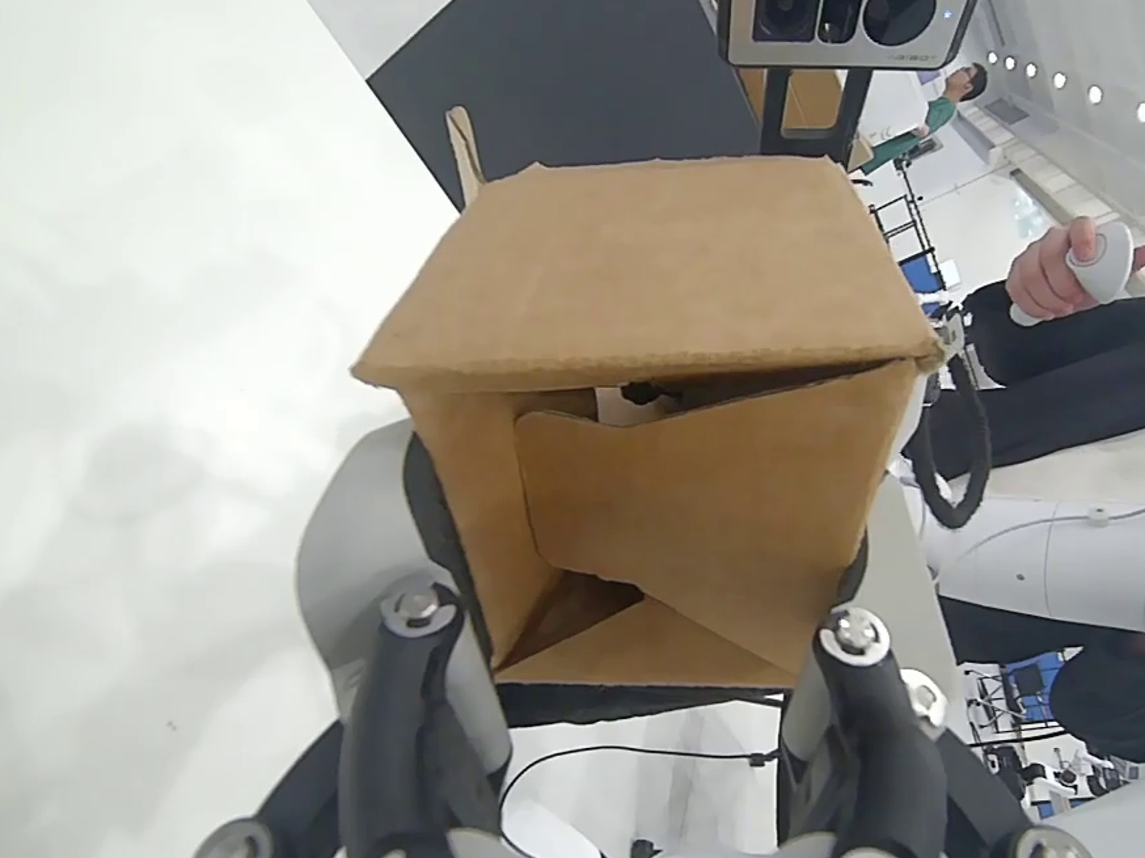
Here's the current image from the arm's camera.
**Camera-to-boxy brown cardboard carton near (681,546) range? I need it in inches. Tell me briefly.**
Its depth is about 4.3 inches.

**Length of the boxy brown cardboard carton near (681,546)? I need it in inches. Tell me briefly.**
Maybe 4.1 inches.

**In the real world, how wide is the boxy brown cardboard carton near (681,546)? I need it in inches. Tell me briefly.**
It measures about 2.7 inches.

